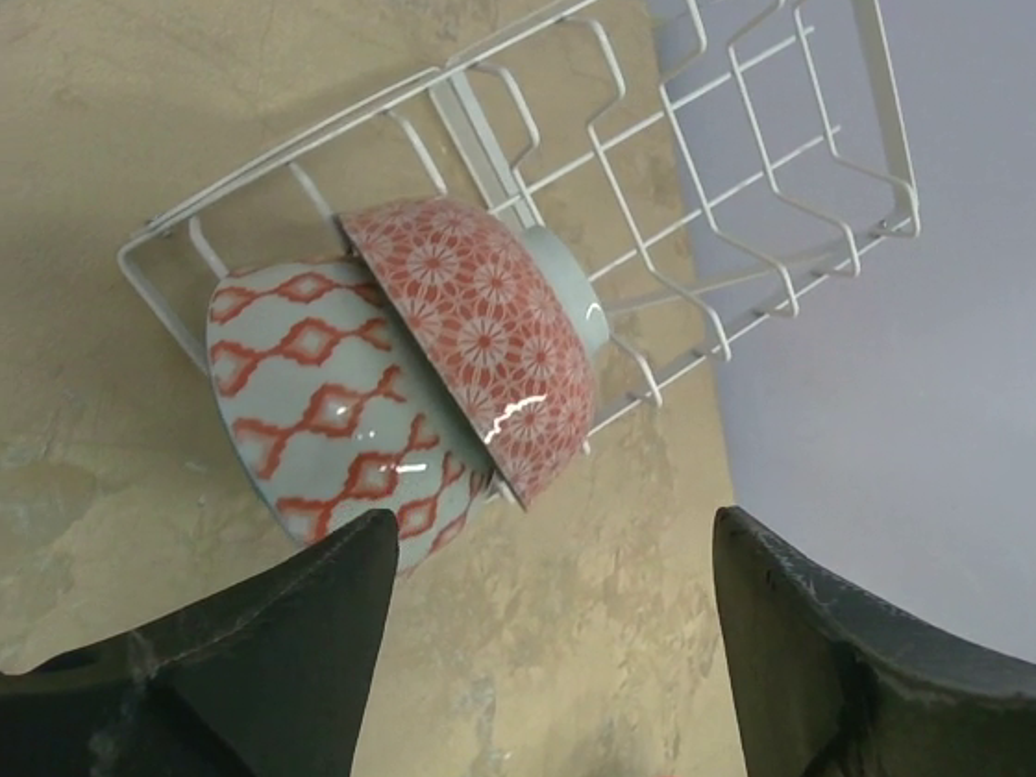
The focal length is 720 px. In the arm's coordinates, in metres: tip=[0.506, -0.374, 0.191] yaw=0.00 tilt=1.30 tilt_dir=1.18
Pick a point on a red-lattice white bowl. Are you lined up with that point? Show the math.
Red-lattice white bowl: pixel (487, 319)
Where the gripper would land if lowered straight down: (155, 551)
Offset right in the picture ≈ 0.013 m
Offset up in the picture ≈ 0.057 m
Picture right, in the arm's axes = (cos(yaw), sin(yaw)) = (cos(0.00), sin(0.00)) = (1.000, 0.000)
Picture up, in the arm's axes = (-sin(yaw), cos(yaw)) = (0.000, 1.000)
Move = offset right · picture right + offset up · picture up = 0.013 · (1.000, 0.000) + 0.057 · (0.000, 1.000) = (0.013, 0.057) m
Target = tip + move = (0.506, -0.374) + (0.013, 0.057) = (0.519, -0.317) m
Distance to move = √(0.013² + 0.057²) = 0.058 m
Lined up (within 0.02 m)? 0.058 ≥ 0.02, so no
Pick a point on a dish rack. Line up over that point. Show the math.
Dish rack: pixel (507, 195)
Where the gripper would land if lowered straight down: (155, 551)
Offset right in the picture ≈ 0.148 m
Offset up in the picture ≈ 0.203 m
Picture right, in the arm's axes = (cos(yaw), sin(yaw)) = (cos(0.00), sin(0.00)) = (1.000, 0.000)
Picture up, in the arm's axes = (-sin(yaw), cos(yaw)) = (0.000, 1.000)
Move = offset right · picture right + offset up · picture up = 0.148 · (1.000, 0.000) + 0.203 · (0.000, 1.000) = (0.148, 0.203) m
Target = tip + move = (0.506, -0.374) + (0.148, 0.203) = (0.654, -0.171) m
Distance to move = √(0.148² + 0.203²) = 0.251 m
Lined up to begin with (within 0.02 m)? 0.251 ≥ 0.02, so no
